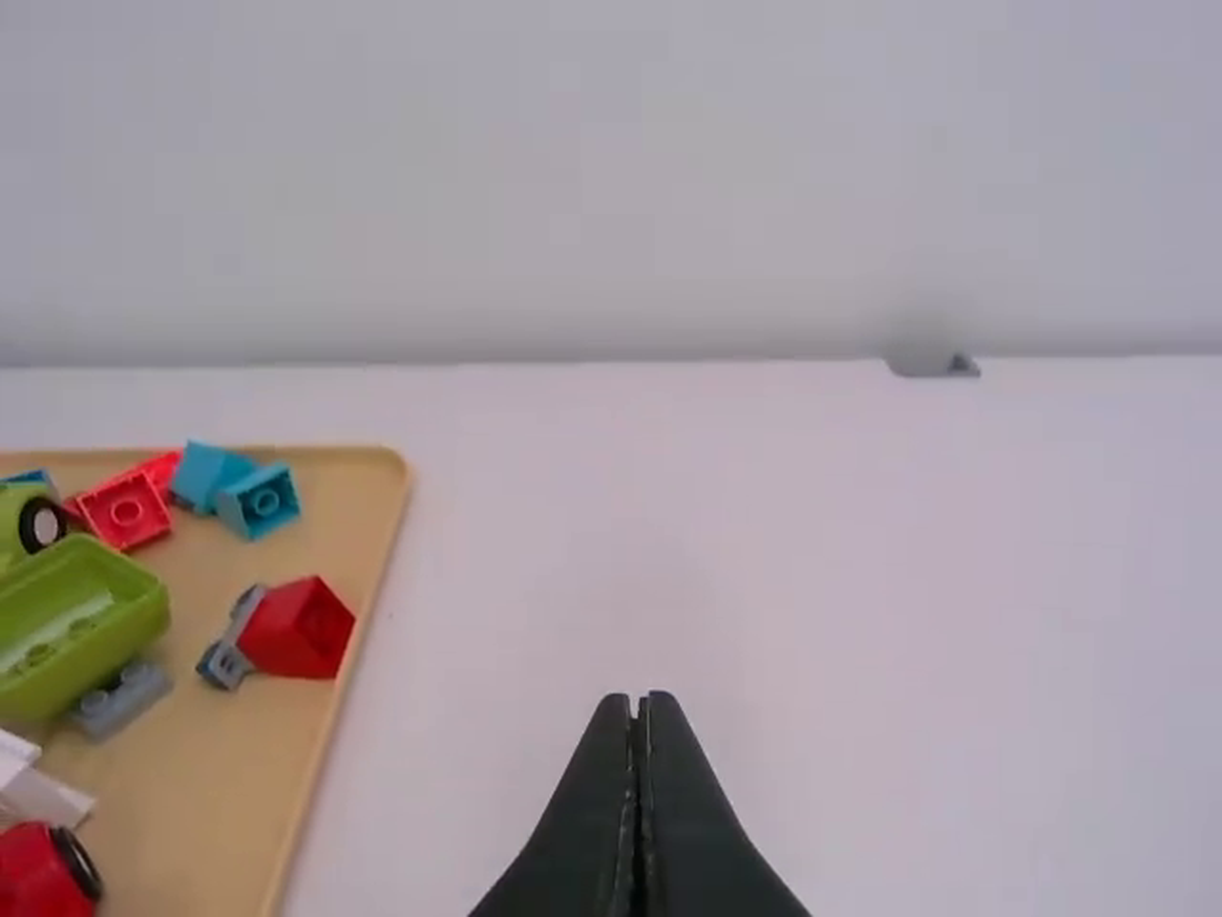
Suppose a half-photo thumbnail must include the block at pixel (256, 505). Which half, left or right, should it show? Left
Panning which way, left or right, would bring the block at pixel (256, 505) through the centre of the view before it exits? Left
